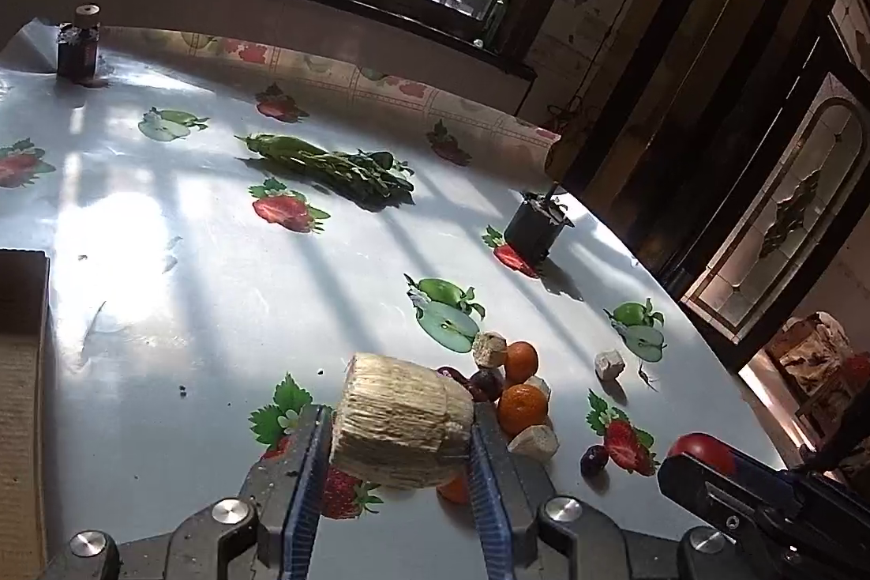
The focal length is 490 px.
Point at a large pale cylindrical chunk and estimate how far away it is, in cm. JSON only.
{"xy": [400, 426], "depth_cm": 10.4}
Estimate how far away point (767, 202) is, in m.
2.02
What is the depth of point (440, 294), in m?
0.42
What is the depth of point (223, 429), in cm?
24.3
